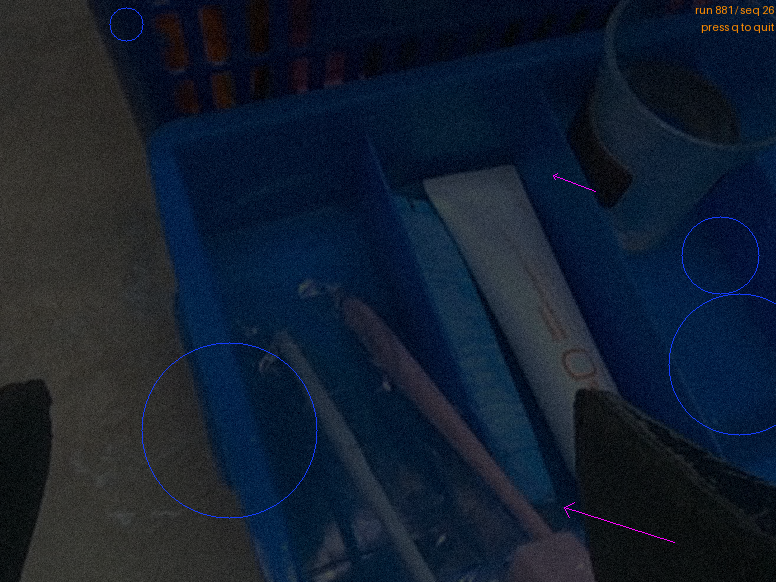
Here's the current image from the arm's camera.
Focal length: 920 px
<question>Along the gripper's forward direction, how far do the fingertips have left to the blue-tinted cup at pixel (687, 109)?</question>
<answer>9 inches</answer>
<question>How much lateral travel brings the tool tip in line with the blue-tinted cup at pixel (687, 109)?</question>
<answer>right 6 inches</answer>
